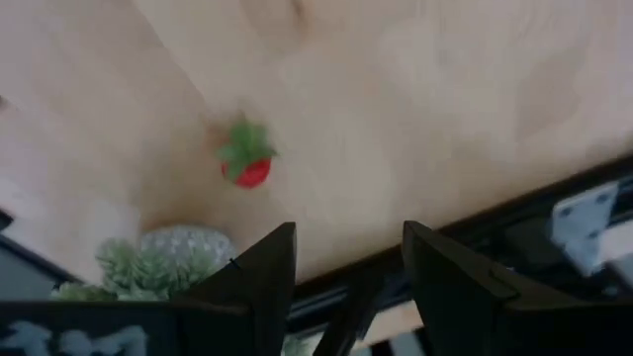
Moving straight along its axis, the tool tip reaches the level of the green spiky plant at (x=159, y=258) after 66 millimeters.
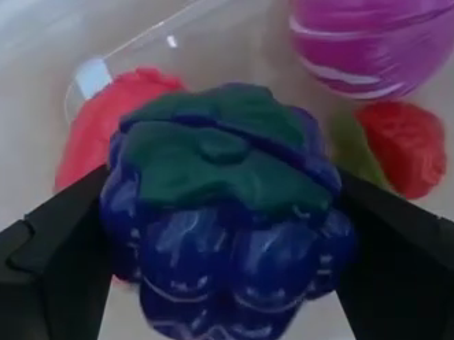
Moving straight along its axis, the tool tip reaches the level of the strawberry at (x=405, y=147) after 21 millimeters.
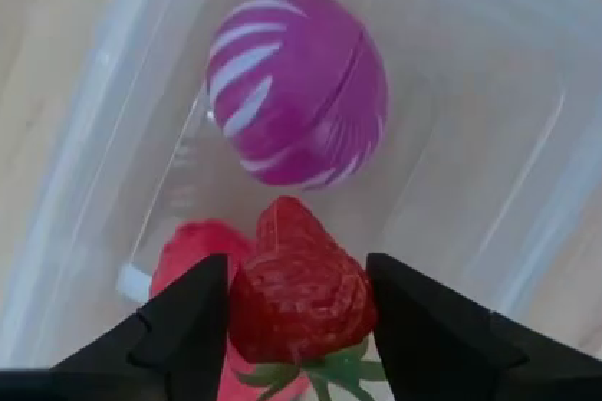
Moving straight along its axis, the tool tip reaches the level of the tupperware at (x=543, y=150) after 62 millimeters.
